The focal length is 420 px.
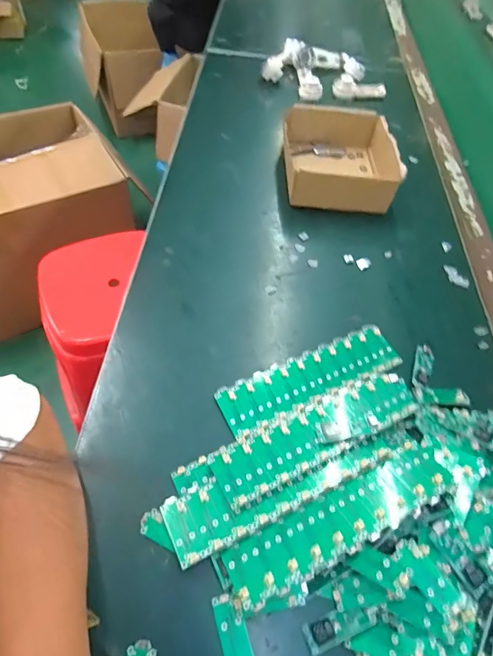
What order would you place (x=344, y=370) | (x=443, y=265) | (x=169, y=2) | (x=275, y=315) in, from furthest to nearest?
1. (x=169, y=2)
2. (x=443, y=265)
3. (x=275, y=315)
4. (x=344, y=370)

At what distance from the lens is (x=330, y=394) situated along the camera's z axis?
0.39 m

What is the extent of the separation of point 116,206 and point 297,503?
940 millimetres

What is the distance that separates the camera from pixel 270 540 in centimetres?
30.6

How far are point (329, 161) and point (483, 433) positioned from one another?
0.44 meters

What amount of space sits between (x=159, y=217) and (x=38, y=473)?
344 mm

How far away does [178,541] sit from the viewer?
0.995ft

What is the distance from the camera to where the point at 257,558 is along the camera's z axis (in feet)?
0.97

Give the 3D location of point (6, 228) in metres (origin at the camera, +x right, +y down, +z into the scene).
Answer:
(-0.569, -0.237, 0.989)

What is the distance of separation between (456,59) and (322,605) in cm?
126.8

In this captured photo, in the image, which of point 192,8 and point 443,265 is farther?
point 192,8

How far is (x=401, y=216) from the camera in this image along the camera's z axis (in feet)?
1.82

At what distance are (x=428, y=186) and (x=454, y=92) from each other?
0.70 metres

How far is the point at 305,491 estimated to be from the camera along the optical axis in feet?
1.07

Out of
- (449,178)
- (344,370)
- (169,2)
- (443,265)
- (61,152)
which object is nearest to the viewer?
(344,370)

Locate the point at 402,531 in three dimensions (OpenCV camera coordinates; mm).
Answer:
(115, 150, 307)

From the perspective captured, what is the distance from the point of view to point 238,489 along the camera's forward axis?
0.33 m

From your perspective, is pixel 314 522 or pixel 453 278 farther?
pixel 453 278

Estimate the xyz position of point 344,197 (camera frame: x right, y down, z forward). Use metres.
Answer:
(0.125, -0.168, 0.536)

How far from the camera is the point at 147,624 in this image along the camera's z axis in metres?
0.28

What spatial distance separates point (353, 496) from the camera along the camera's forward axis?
0.33m

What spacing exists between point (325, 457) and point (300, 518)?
0.168 feet

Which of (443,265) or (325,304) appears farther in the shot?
(443,265)
